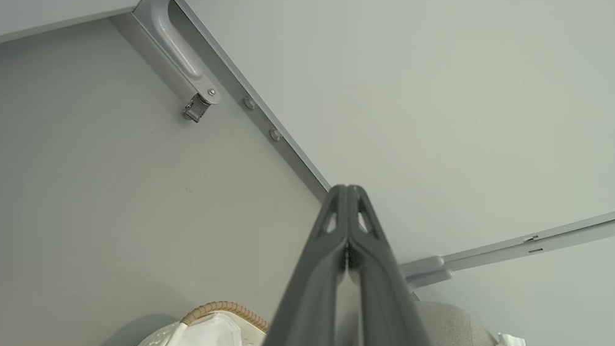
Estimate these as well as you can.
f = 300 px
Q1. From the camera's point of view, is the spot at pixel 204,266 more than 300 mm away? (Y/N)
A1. Y.

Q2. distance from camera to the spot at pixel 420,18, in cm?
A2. 53.4 cm.

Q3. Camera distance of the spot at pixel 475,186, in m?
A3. 0.685 m.

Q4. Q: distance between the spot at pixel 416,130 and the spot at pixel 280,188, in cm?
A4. 33.5 cm.

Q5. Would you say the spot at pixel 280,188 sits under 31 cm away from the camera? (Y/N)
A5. N.

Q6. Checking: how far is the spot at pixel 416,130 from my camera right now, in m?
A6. 0.655 m.

